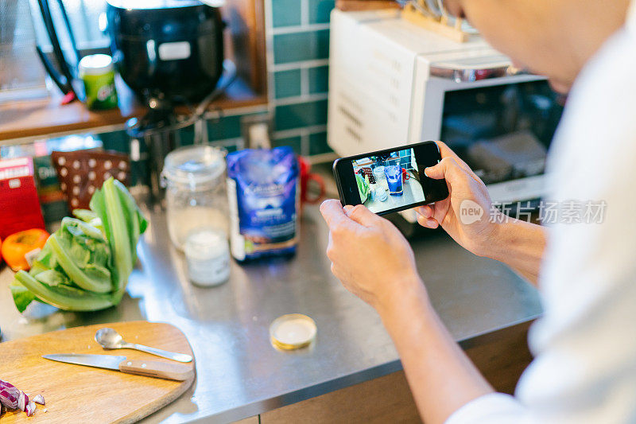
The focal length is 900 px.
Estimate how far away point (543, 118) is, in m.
1.413
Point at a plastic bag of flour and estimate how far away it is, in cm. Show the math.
Pixel: (262, 202)
Edge pixels: (261, 257), (264, 149)
Apparent size = √((264 − 261)² + (257 − 149)²) = 108 px
Real size ≈ 15.8 cm
Depth = focal length × real size ÷ apparent size = 900 × 15.8 ÷ 108 = 131.7 cm
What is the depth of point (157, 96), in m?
1.409
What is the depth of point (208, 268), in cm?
128.6
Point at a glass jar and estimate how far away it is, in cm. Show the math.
Pixel: (195, 192)
Edge pixels: (181, 250), (198, 145)
Apparent size = √((198 − 181)² + (250 − 145)²) = 106 px
Real size ≈ 16.1 cm
Depth = focal length × real size ÷ apparent size = 900 × 16.1 ÷ 106 = 136.7 cm
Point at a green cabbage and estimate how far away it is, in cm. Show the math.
Pixel: (86, 256)
Edge pixels: (22, 310), (135, 204)
Apparent size = √((135 − 22)² + (310 − 204)²) = 155 px
Real size ≈ 20.9 cm
Depth = focal length × real size ÷ apparent size = 900 × 20.9 ÷ 155 = 121.4 cm
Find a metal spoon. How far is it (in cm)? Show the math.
Pixel: (120, 344)
Edge pixels: (95, 335), (191, 360)
Apparent size = √((191 − 95)² + (360 − 335)²) = 99 px
Real size ≈ 12.7 cm
Depth = focal length × real size ÷ apparent size = 900 × 12.7 ÷ 99 = 115.5 cm
